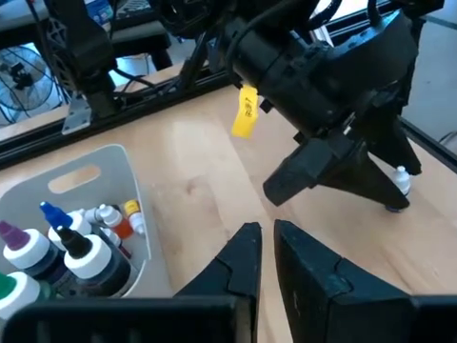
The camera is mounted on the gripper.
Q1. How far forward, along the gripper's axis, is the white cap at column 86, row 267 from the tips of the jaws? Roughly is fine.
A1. 7 cm.

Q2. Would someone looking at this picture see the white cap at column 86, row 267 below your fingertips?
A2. Yes.

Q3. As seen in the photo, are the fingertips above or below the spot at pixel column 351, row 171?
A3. Below.

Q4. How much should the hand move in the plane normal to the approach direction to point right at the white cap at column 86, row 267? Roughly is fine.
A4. Left 11 cm, down 7 cm.

